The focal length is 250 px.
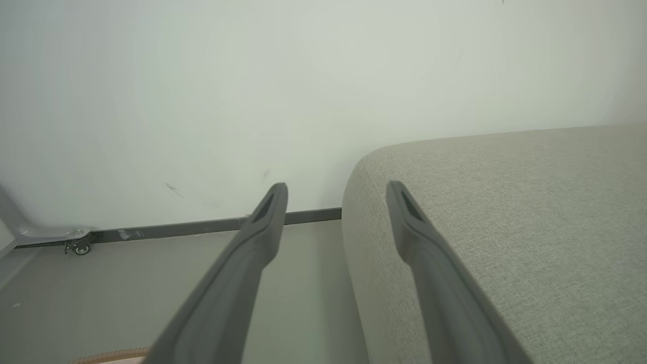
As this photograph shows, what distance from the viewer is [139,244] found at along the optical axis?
78.3 cm

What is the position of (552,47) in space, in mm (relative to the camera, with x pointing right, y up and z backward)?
(533, 363, -559)

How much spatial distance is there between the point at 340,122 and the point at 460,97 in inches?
12.09

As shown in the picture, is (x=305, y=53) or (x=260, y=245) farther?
(x=305, y=53)

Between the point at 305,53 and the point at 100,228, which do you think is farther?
the point at 100,228

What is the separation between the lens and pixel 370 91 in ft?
1.984

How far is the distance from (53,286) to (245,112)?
71.7 centimetres

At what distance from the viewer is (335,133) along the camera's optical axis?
2.171 feet

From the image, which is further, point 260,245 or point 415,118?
point 415,118

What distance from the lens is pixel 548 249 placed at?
232 mm

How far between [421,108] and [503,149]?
285 millimetres

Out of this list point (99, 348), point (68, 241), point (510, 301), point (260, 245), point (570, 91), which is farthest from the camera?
point (68, 241)

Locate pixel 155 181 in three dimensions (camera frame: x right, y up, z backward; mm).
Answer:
(-481, 60, -708)

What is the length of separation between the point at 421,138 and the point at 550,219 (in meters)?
0.469

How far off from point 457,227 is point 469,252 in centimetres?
3.4

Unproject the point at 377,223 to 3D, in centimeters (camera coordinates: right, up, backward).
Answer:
(7.4, -3.0, -35.2)

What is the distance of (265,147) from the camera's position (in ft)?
2.211

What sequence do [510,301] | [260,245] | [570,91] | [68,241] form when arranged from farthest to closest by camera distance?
[68,241] → [570,91] → [510,301] → [260,245]

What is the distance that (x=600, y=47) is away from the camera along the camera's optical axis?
0.559 meters

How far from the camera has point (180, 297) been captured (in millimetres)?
625

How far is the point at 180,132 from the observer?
2.077 ft

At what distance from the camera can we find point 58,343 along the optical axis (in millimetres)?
534

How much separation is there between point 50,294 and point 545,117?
1.422m
